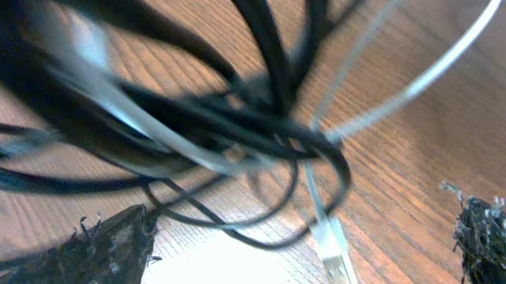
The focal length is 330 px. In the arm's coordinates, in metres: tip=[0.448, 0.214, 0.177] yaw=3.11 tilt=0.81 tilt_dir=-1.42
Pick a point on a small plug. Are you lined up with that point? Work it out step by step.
Small plug: pixel (326, 231)
Where the gripper would land, going straight down: (339, 241)
Gap right in the picture ≈ -0.009 m
Gap up in the picture ≈ 0.008 m
Picture right, in the arm's axes = (cos(yaw), sin(yaw)) = (cos(3.11), sin(3.11)) = (-1.000, 0.032)
Picture up, in the arm's axes = (-sin(yaw), cos(yaw)) = (-0.032, -1.000)
Move = gap right * picture right + gap up * picture up = -0.009 * (-1.000, 0.032) + 0.008 * (-0.032, -1.000) = (0.009, -0.008) m
Target = tip + move = (0.448, 0.214) + (0.009, -0.008) = (0.457, 0.206) m
Distance to move = sqrt(0.009^2 + (-0.008)^2) = 0.012 m
Lined up (within 0.02 m)? 0.012 < 0.02, so yes
